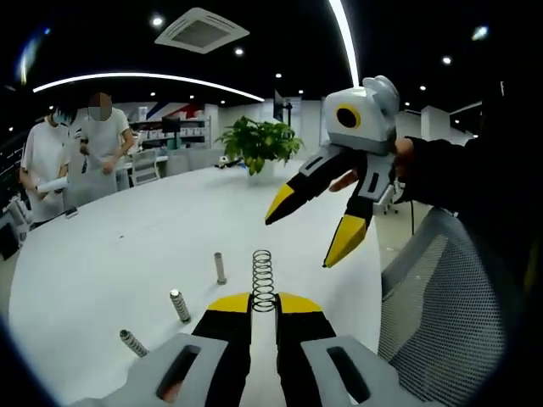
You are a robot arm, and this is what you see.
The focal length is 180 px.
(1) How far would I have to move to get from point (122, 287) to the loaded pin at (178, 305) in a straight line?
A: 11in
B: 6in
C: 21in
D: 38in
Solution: B: 6in
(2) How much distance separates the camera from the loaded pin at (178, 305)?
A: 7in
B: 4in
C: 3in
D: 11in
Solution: A: 7in
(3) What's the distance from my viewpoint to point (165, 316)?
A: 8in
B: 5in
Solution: A: 8in
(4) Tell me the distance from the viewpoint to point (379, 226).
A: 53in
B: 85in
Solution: B: 85in
